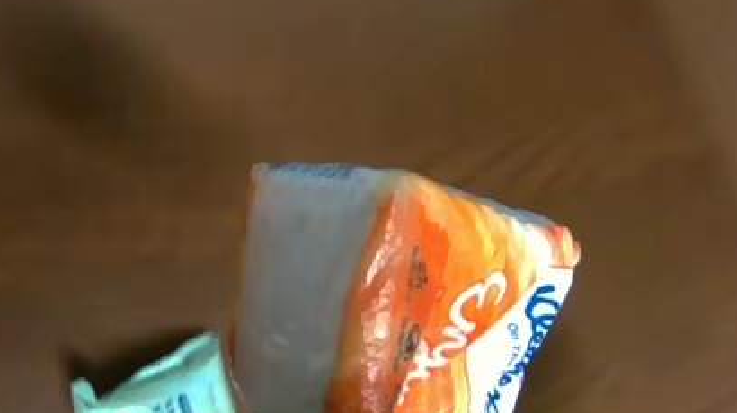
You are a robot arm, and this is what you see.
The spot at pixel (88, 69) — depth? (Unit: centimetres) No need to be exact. ~31 cm
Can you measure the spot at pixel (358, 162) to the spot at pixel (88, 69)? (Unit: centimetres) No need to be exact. ~18 cm
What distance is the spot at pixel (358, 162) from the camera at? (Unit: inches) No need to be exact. ~16 in
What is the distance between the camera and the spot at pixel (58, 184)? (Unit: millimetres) ~281 mm
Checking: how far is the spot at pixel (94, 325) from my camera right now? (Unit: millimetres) ~270 mm
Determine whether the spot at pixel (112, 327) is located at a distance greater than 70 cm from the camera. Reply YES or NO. NO
